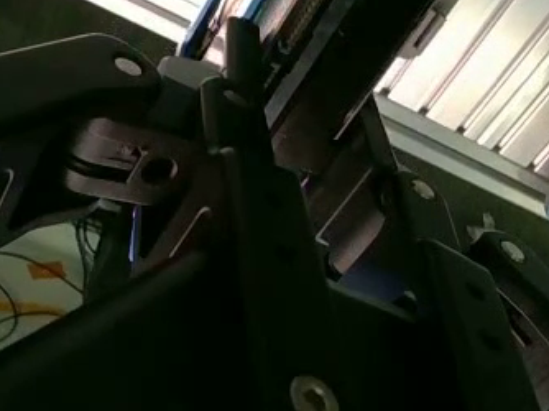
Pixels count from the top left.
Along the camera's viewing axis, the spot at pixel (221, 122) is 4 inches out.
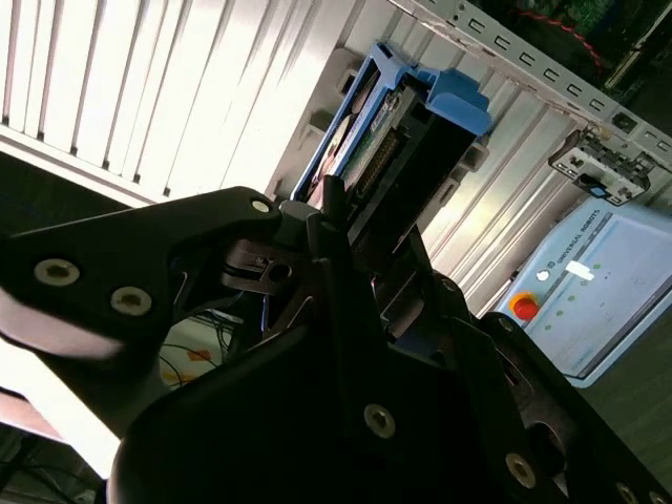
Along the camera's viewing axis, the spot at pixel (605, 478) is 3 inches out.
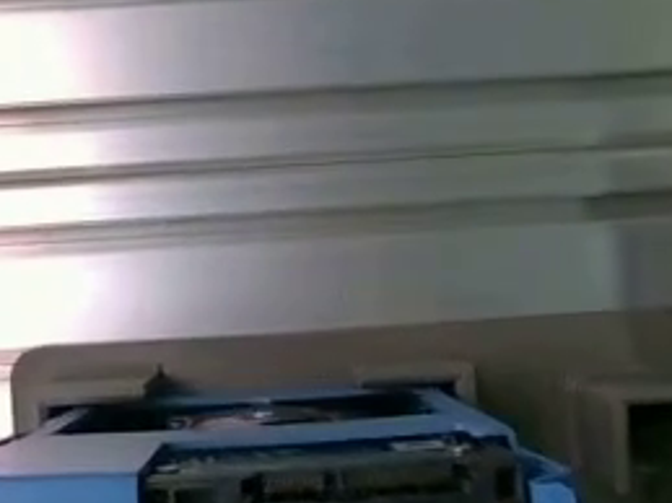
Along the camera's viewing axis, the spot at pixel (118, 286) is 13 inches out.
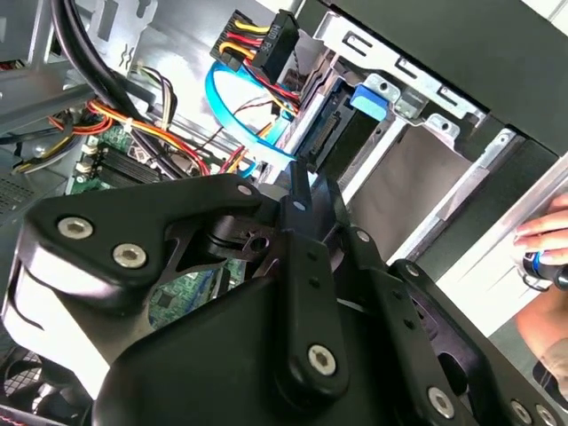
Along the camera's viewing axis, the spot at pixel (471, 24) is 5 inches out.
